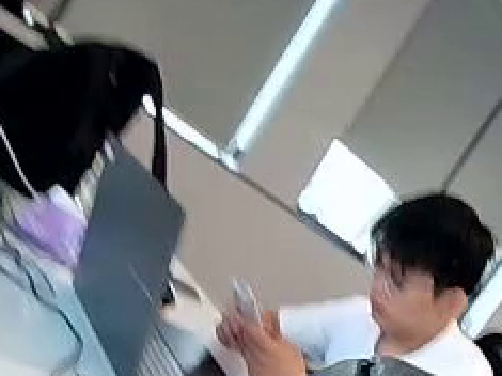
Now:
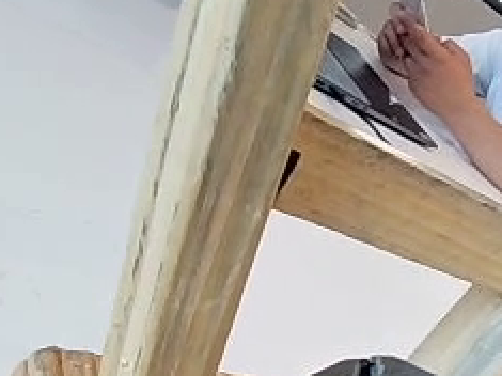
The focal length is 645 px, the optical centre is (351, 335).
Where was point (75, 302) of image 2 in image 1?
out of view
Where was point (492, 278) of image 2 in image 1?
out of view
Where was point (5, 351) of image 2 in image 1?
out of view
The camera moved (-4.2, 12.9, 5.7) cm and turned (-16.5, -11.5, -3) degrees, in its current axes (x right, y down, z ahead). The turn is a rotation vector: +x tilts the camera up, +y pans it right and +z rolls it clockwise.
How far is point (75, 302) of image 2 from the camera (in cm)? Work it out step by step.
Match in image 1: out of view, so can't triangulate
Depth by eye ≈ 26.5 cm
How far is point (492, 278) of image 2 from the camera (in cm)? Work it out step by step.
Match in image 1: out of view, so can't triangulate
Depth by eye ≈ 19.7 cm
